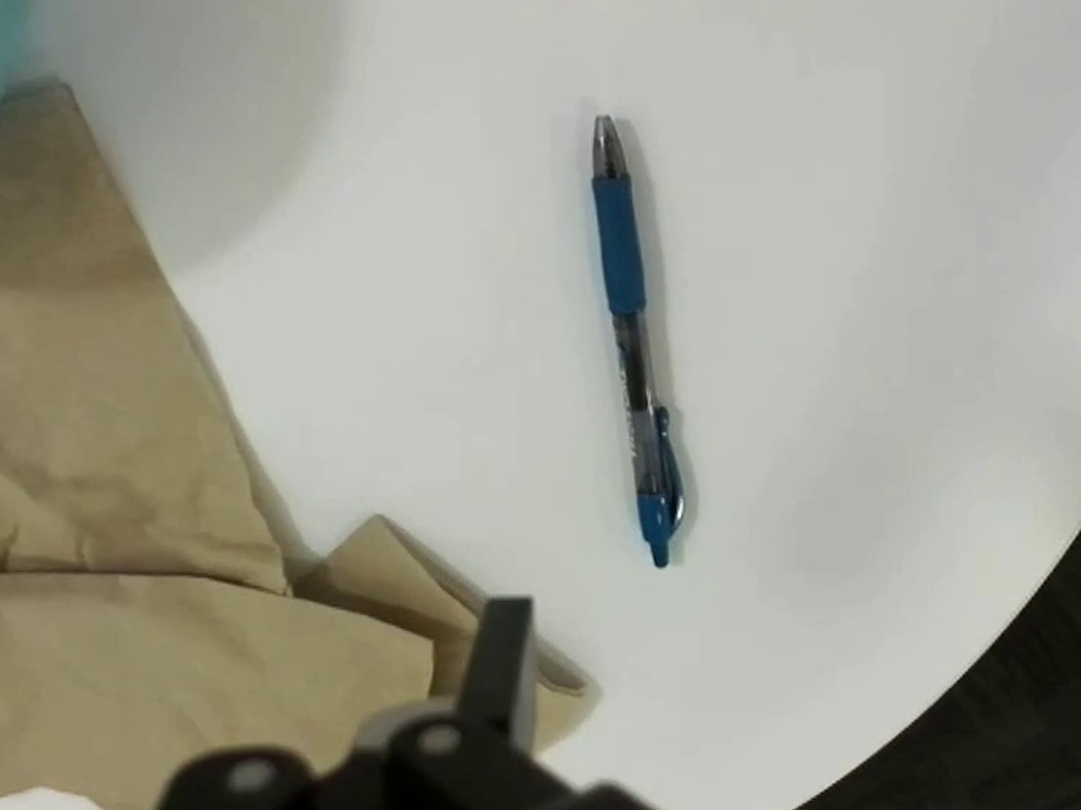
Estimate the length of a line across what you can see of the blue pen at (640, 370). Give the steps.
True size: about 14.4 cm
Opposite edges: (602, 117), (669, 561)
Size in the image = sqrt((669 - 602)^2 + (561 - 117)^2) = 449 px
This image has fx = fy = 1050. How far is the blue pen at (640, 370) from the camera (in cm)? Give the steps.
Depth = focal length * true size / size in the image = 1050 * 14.4 / 449 = 33.7 cm
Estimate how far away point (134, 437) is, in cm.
33.0
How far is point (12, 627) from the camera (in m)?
0.35
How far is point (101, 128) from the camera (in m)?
0.29
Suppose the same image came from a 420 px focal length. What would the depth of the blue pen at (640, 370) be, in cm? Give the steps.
Depth = focal length * true size / size in the image = 420 * 14.4 / 449 = 13.5 cm
